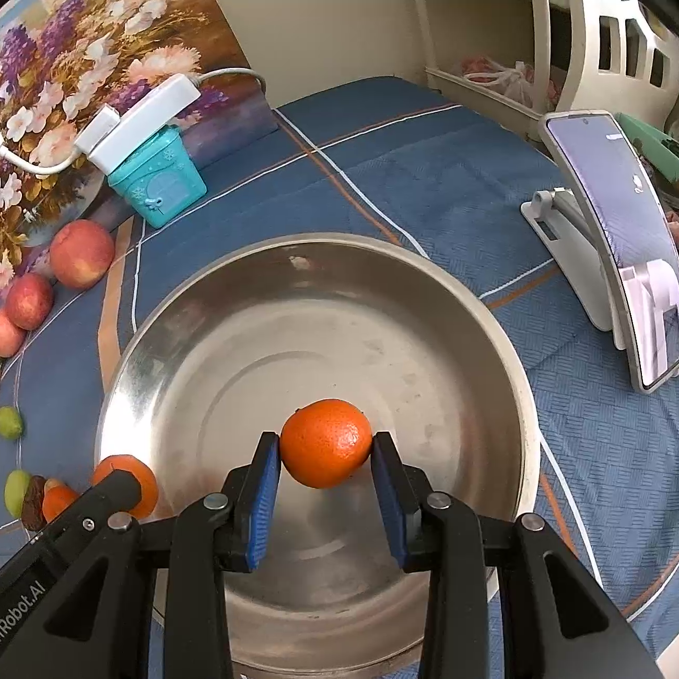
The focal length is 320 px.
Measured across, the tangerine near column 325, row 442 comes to 3.4 cm.
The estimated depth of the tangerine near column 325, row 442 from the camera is 10.6 cm.
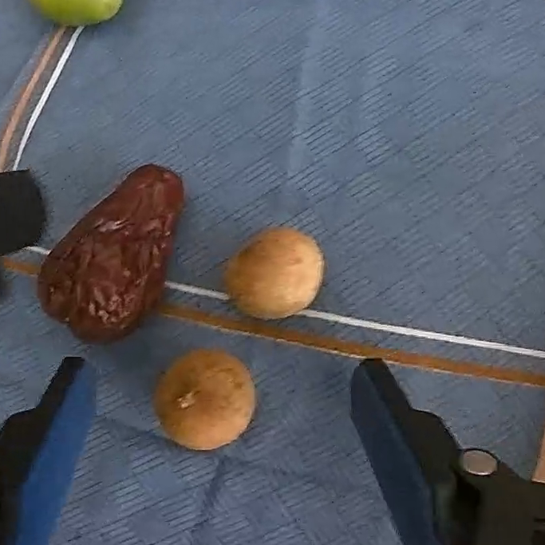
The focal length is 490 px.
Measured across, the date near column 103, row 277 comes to 3.0 cm.
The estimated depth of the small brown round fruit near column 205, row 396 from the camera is 11.6 cm.
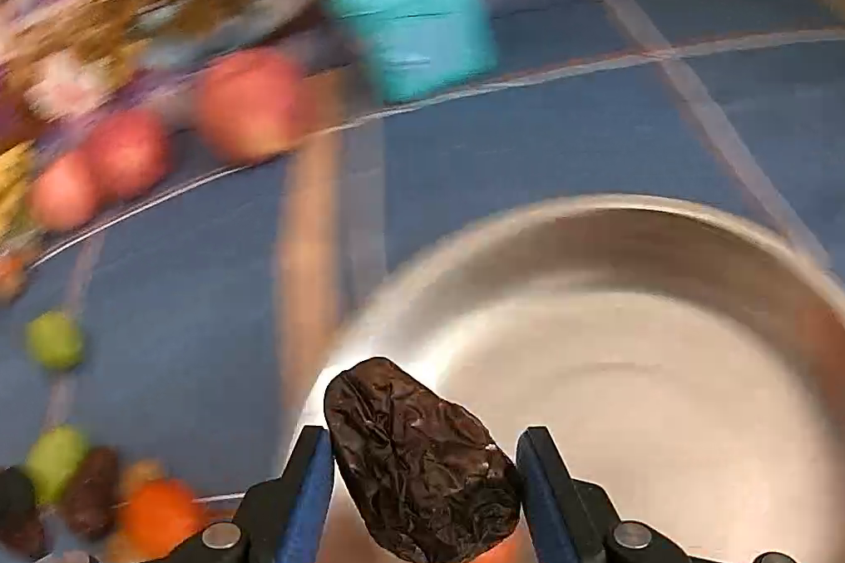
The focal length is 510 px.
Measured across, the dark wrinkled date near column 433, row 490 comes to 3.6 cm.
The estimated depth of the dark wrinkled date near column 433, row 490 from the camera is 10.5 cm.
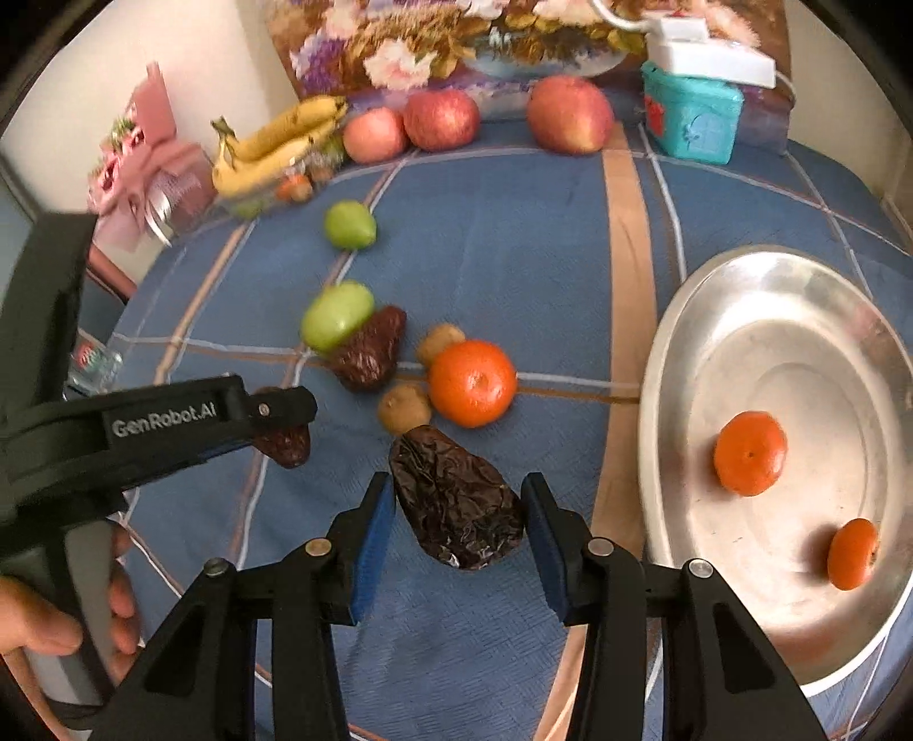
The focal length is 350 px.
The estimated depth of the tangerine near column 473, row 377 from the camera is 15.0 cm.
